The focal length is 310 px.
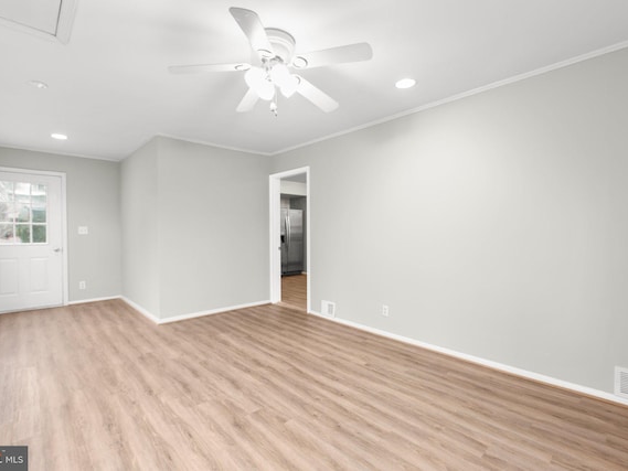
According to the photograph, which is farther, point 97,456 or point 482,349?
point 482,349

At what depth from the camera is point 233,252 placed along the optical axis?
4.67m

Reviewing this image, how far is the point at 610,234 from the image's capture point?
88.4 inches

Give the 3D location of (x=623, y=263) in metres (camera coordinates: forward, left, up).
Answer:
(2.21, -2.13, -0.19)

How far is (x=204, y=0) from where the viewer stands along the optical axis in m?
1.66

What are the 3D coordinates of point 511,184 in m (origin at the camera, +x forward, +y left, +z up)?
(2.66, -1.66, 0.43)

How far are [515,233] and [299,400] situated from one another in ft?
7.23

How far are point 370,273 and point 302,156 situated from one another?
2004 millimetres

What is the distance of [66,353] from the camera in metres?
3.03

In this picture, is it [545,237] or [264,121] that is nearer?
[545,237]

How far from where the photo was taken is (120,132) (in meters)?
3.83

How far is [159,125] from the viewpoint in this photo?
359 centimetres

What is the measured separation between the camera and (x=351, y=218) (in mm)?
3901

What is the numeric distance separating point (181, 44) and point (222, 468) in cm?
256

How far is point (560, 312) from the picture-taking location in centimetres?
244

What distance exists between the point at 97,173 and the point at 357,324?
4924mm

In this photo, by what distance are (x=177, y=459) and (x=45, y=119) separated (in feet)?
12.3

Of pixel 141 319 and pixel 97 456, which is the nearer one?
pixel 97 456

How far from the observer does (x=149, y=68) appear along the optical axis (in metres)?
2.34

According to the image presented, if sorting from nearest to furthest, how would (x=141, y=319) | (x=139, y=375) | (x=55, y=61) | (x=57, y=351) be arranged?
1. (x=55, y=61)
2. (x=139, y=375)
3. (x=57, y=351)
4. (x=141, y=319)

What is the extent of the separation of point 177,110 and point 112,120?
0.87 meters

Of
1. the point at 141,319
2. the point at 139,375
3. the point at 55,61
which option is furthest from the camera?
the point at 141,319

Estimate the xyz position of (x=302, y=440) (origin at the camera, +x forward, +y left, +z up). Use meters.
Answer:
(1.81, 0.07, -1.20)
